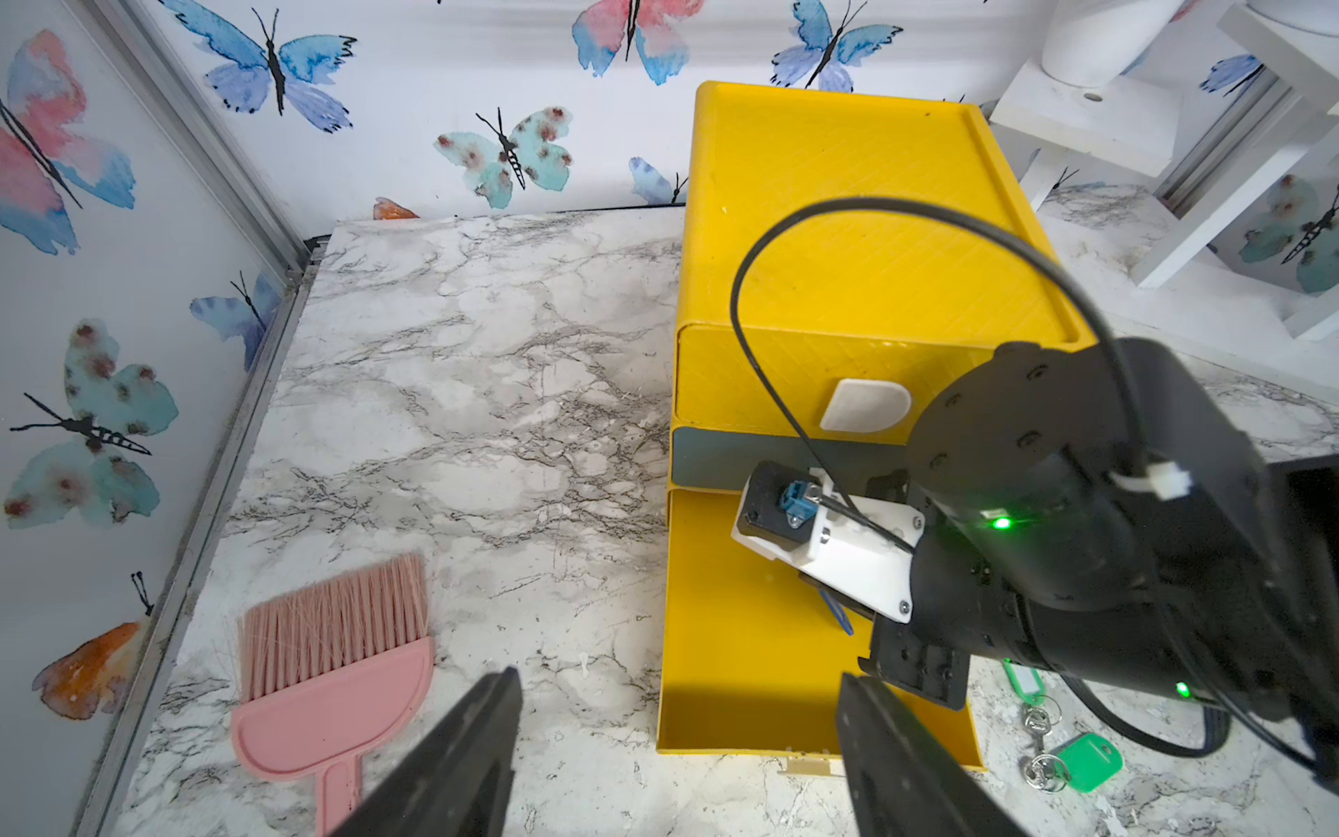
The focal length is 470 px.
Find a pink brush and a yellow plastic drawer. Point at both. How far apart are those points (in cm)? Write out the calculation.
Pink brush: pixel (337, 643), depth ≈ 32.7 cm
Yellow plastic drawer: pixel (760, 652), depth ≈ 33.7 cm
Gap across the image ≈ 29.7 cm
Depth gap = 33.7 - 32.7 = 1.0 cm
Straight-line distance = √(gap across the image² + depth gap²) = √(29.7² + 1.0²) = 29.7 cm
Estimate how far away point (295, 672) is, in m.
0.32
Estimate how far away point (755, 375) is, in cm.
22.0
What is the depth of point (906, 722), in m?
0.08
